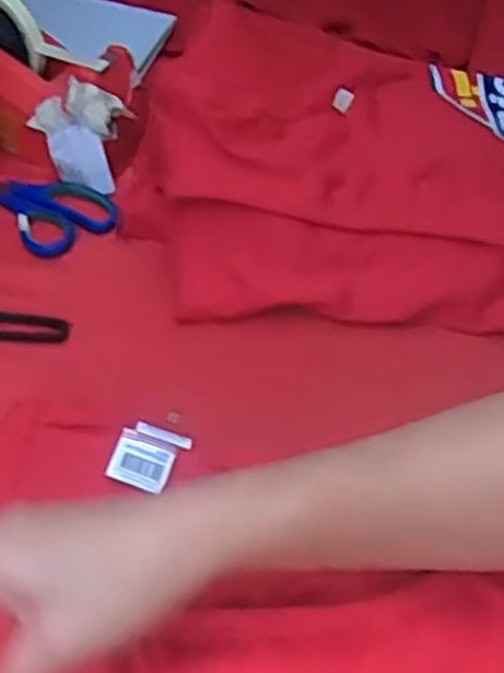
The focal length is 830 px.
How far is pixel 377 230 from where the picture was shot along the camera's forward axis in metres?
0.586

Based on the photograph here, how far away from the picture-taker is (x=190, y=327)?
1.906 ft

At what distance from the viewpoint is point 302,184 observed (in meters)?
0.586

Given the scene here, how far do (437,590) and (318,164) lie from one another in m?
0.311

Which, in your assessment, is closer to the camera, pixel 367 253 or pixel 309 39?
pixel 367 253

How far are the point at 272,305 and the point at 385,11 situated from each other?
542 millimetres

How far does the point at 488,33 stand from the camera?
983mm

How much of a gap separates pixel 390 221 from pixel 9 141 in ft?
1.050

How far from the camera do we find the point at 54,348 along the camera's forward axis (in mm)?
567

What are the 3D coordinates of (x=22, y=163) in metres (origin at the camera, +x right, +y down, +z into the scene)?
(-0.189, -0.142, 0.687)

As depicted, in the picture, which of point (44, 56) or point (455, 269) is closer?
point (455, 269)

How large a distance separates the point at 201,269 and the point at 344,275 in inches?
3.94

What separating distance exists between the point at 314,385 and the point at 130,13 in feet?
1.461

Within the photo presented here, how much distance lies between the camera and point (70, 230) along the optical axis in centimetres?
63.3

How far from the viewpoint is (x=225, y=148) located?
574 mm

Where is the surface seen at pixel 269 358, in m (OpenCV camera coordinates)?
(0.012, 0.015, 0.583)

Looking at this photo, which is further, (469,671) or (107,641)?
(469,671)

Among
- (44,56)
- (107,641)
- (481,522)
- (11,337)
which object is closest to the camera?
(107,641)

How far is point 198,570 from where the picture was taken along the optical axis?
1.077ft

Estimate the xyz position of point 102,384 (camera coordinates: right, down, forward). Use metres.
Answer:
(-0.100, 0.032, 0.559)

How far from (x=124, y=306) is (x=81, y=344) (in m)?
0.040

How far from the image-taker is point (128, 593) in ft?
1.056

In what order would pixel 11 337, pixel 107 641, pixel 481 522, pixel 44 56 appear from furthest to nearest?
pixel 44 56, pixel 11 337, pixel 481 522, pixel 107 641
